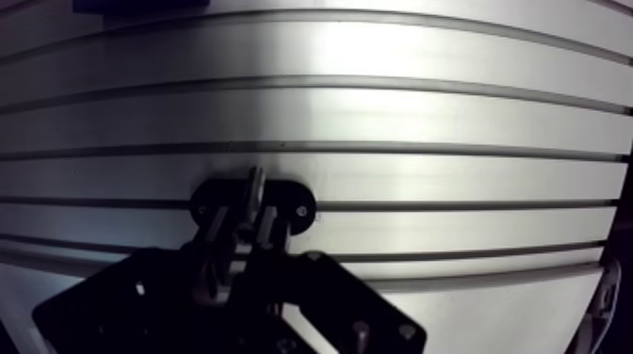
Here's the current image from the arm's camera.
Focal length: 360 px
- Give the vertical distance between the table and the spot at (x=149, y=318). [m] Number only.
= 0.200
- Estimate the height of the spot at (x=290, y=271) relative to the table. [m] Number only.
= 0.158
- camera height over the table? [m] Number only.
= 0.268
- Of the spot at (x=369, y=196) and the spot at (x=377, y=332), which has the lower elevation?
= spot at (x=369, y=196)
